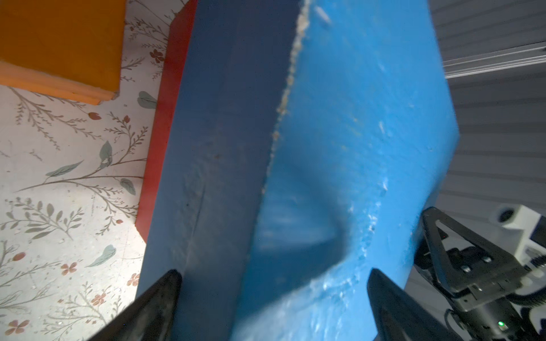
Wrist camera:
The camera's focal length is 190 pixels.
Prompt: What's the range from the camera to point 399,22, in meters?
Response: 0.079

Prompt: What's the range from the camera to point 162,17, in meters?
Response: 0.237

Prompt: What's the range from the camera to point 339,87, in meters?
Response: 0.065

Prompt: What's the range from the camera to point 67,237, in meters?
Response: 0.199

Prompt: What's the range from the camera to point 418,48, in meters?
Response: 0.100

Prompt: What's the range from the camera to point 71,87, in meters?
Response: 0.120

